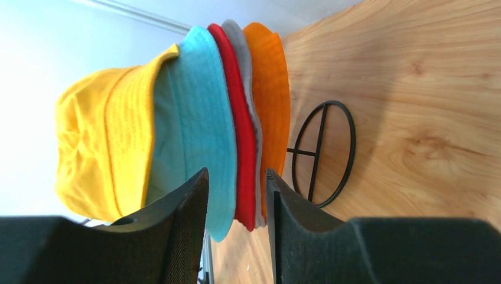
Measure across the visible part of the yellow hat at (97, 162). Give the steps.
True size ≈ 14.4 cm
Endpoints: (85, 216), (120, 68)
Apparent size = √((120 - 85)² + (216 - 68)²) = 152 px
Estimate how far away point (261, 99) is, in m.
0.22
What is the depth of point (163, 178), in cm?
21.8
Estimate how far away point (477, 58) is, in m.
0.17
